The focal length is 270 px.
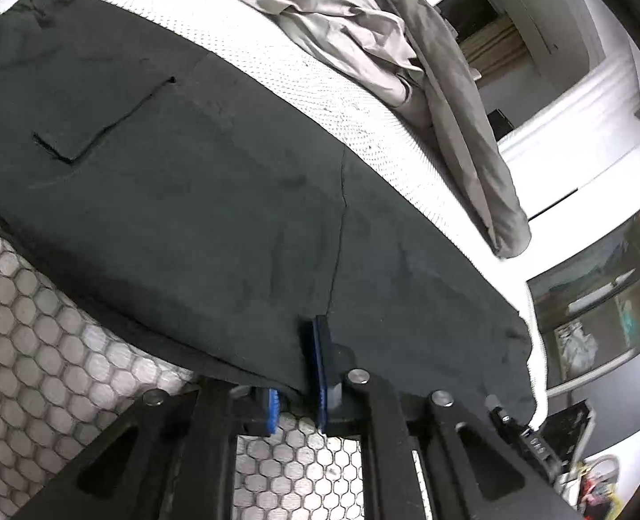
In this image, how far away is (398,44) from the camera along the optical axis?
1.419 feet

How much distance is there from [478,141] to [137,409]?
26.65 inches

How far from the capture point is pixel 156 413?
6.0cm

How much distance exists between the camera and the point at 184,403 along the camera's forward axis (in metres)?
0.070

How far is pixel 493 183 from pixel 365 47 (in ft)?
1.333

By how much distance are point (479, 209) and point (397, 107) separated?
1.032ft

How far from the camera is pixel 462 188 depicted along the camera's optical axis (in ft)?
2.053

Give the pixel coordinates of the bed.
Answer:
(351, 101)

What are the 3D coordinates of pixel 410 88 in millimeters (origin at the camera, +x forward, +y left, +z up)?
(520, -217, 390)

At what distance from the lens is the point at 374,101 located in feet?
1.666

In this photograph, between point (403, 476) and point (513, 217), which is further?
point (513, 217)

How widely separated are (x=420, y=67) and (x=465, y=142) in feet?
0.675

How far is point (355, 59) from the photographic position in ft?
1.435

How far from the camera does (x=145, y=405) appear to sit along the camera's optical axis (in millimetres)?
61

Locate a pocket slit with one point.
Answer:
(101, 124)

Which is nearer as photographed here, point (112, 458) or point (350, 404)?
point (112, 458)

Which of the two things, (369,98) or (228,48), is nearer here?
(228,48)

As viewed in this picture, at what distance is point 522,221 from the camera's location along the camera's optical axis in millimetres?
550

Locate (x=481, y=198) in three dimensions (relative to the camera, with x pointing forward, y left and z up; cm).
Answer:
(56.9, -39.2, 14.4)
